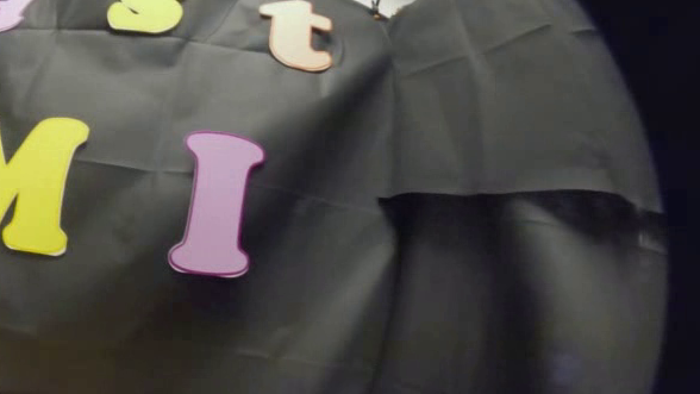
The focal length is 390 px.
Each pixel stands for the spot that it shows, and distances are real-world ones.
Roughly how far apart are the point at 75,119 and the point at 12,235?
1.029 ft

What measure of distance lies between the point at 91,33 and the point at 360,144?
72.5cm

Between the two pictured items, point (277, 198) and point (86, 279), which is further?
point (277, 198)

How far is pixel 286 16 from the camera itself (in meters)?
0.995

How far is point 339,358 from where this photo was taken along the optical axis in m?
0.853

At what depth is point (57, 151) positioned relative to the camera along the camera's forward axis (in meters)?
0.650

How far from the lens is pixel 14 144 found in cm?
60.8

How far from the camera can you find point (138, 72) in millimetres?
772

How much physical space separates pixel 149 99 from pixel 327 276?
23.66 inches

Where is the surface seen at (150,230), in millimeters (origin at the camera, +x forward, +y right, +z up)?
(694, -385, -62)

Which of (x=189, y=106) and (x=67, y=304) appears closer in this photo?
(x=67, y=304)

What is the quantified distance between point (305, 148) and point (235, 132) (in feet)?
0.538

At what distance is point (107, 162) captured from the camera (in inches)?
27.36

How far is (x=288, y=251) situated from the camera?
33.03 inches

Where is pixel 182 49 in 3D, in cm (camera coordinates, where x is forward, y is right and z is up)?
(82.8, -34.3, 42.4)

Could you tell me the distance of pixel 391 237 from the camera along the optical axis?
39.35 inches

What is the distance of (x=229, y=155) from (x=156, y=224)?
0.745ft

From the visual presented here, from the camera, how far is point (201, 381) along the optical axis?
68.3cm

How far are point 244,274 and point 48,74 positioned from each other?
0.694 metres

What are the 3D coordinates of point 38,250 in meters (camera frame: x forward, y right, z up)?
(0.590, -0.602, -0.084)

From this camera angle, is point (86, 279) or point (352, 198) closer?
point (86, 279)
